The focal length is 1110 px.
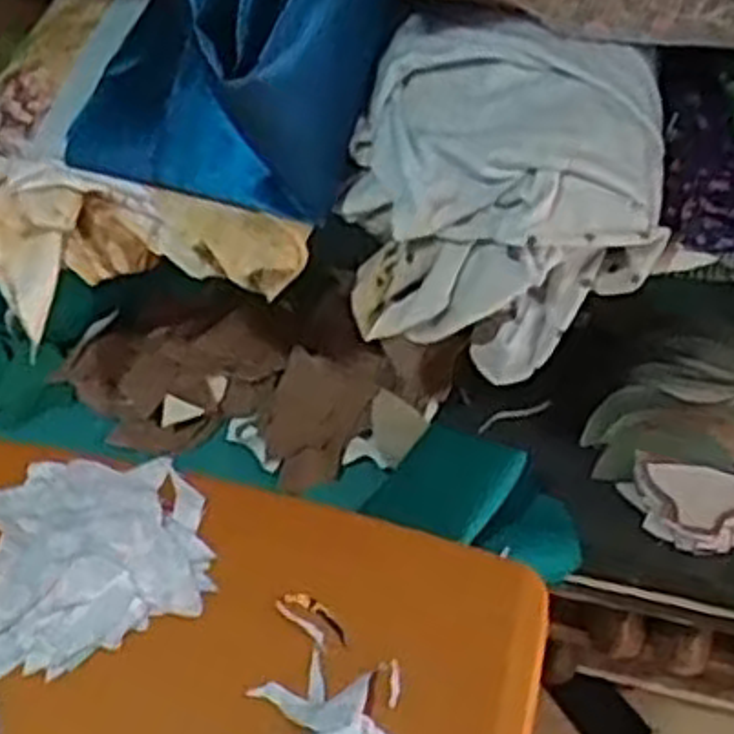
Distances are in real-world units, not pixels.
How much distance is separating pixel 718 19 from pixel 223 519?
440 mm

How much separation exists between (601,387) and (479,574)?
243 mm

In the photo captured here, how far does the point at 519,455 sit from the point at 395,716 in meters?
0.212

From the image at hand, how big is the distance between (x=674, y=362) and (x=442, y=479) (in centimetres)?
21.5

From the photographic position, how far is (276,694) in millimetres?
668

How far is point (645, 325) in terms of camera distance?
92.4cm

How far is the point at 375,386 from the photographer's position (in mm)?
930

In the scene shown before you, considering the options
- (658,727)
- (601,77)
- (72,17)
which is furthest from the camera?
(658,727)

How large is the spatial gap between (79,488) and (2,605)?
0.098 m

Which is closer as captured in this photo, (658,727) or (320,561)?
(320,561)

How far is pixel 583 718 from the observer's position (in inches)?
52.50

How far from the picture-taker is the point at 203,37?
1.975 feet

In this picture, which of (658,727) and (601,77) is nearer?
(601,77)

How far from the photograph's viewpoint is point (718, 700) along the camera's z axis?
1234mm

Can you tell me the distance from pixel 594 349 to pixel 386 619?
12.73 inches

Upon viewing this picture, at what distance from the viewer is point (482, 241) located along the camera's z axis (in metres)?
0.672

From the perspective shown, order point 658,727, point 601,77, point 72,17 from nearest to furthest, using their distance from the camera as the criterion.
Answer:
point 601,77, point 72,17, point 658,727

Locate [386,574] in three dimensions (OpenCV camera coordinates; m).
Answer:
(0.012, 0.136, 0.713)

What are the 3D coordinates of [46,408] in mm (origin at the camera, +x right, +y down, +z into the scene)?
(-281, 38, 966)

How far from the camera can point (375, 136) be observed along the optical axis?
70.2 cm

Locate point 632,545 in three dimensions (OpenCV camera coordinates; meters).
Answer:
(0.201, 0.136, 0.835)

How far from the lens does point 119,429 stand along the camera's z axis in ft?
3.109
